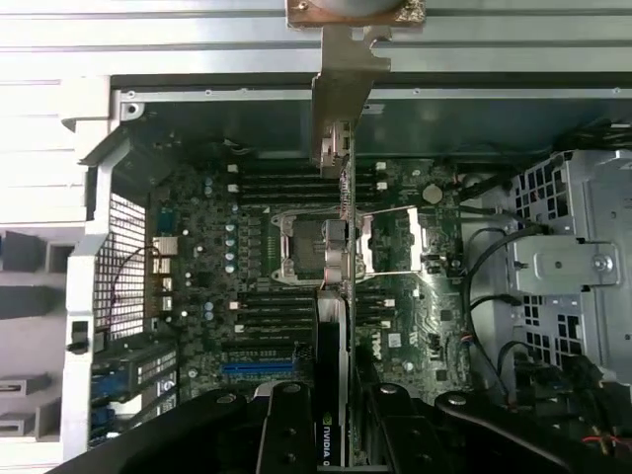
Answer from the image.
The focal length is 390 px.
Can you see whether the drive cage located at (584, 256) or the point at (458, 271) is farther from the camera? The point at (458, 271) is farther.
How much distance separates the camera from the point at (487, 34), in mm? 444 millimetres from the camera.
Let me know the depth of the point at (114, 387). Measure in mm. I'd estimate 261 millimetres.
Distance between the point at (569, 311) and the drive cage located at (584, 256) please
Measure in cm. 5.0 centimetres or so.
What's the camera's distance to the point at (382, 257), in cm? Close to 39.2 centimetres.
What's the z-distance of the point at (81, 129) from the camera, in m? Close to 0.251 metres.
